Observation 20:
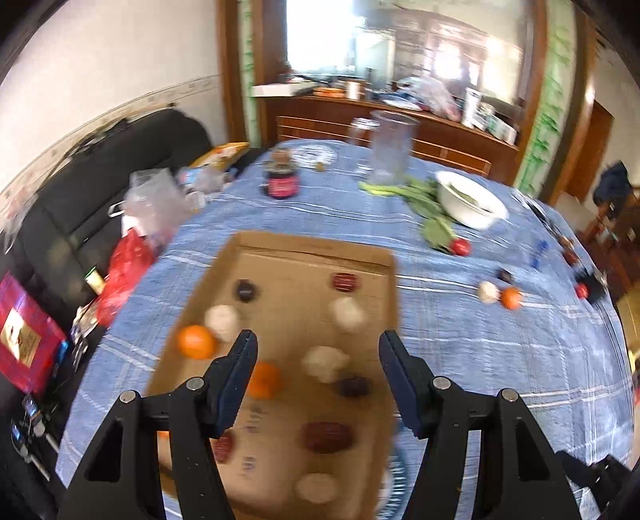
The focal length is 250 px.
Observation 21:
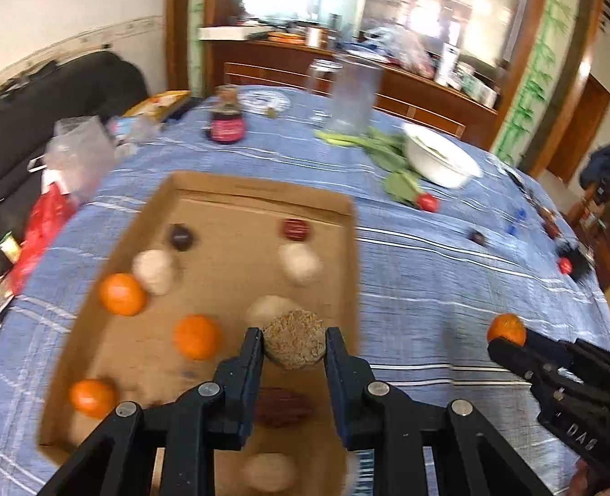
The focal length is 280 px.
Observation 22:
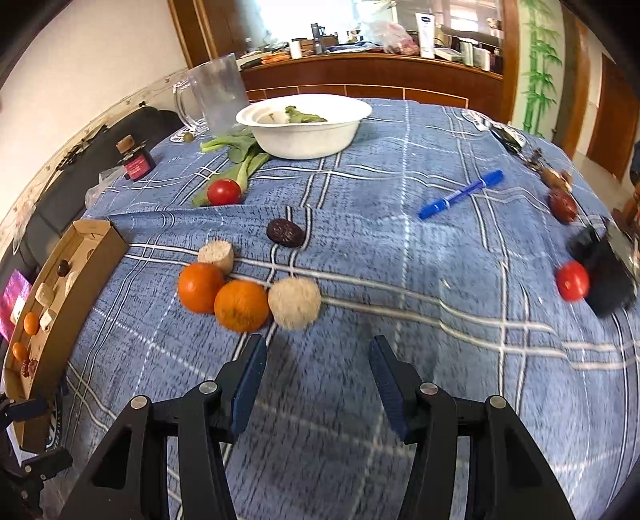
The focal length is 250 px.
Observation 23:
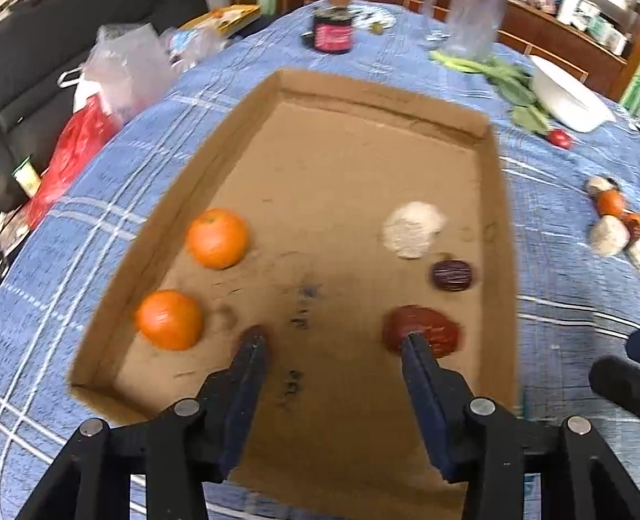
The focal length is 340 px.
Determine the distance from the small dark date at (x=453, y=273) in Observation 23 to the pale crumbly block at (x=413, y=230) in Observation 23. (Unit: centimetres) 3.7 cm.
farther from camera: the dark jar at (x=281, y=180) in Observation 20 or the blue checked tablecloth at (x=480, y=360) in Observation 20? The dark jar.
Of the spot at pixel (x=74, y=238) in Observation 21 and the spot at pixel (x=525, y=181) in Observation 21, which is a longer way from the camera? The spot at pixel (x=525, y=181) in Observation 21.
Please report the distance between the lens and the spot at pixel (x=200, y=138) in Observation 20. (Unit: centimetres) 106.7 cm.
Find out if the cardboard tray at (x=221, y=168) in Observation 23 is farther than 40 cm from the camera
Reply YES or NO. NO.
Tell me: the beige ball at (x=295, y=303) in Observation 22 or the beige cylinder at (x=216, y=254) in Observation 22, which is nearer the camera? The beige ball.
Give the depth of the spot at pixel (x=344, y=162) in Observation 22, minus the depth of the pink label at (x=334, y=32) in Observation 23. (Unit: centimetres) -12.2 cm.
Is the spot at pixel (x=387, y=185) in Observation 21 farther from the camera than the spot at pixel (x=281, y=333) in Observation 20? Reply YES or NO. YES.
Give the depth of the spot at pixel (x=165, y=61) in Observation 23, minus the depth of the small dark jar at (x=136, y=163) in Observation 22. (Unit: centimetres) 30.2 cm.
